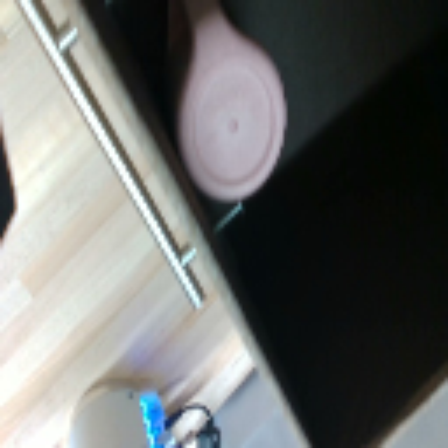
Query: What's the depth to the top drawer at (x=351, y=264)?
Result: 362 millimeters
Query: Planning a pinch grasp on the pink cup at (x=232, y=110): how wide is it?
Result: 68 millimeters
